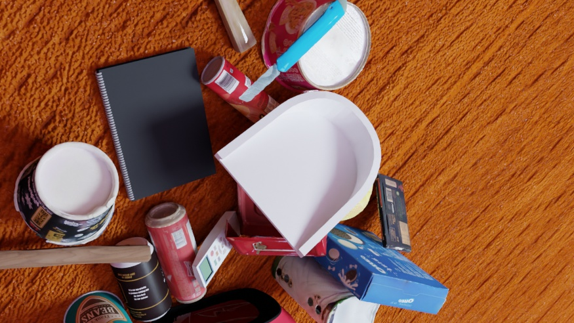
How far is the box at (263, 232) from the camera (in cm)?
100.3
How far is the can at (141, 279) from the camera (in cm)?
97.3
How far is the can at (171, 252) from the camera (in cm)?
98.9
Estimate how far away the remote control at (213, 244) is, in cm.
100.7
